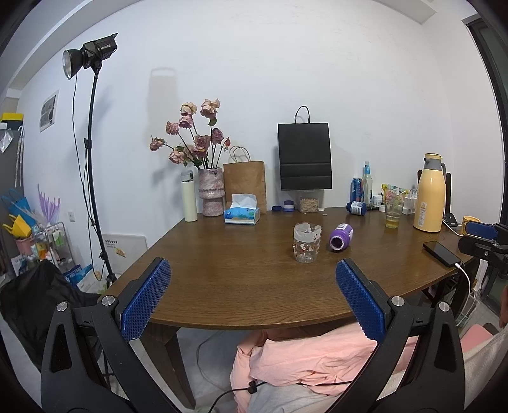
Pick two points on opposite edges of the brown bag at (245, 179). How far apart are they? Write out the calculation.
True span ≈ 20.9 cm
Edges: (224, 181), (264, 179)
Apparent span = √((264 − 224)² + (181 − 179)²) = 40 px
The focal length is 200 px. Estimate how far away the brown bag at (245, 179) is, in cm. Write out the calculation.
Distance = focal length × true span / apparent span = 200 × 20.9 / 40 = 104.5 cm
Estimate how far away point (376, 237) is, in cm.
58.9
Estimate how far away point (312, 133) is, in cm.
87.2
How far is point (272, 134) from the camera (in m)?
0.998
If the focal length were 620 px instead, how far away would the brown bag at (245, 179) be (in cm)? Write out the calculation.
Distance = focal length × true span / apparent span = 620 × 20.9 / 40 = 323.9 cm
